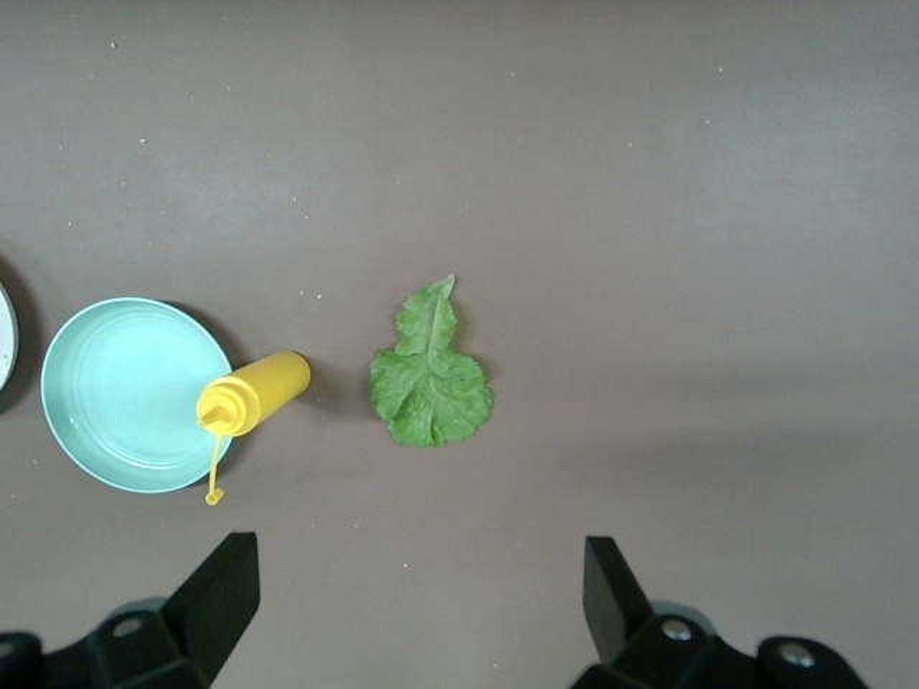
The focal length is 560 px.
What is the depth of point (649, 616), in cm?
11.3
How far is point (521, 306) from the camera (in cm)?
53.9
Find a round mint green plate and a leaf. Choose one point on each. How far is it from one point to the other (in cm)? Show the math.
Round mint green plate: pixel (129, 366), depth: about 56.1 cm
Leaf: pixel (432, 395), depth: about 54.7 cm
Gap in the image plane: about 31.0 cm
Depth gap = 56.1 - 54.7 = 1.4 cm
Total distance = sqrt(gap in the image plane^2 + depth gap^2) = sqrt(31.0^2 + 1.4^2) = 31.0 cm
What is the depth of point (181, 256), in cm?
54.6
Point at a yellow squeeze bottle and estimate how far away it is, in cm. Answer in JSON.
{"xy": [237, 401], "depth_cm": 40.8}
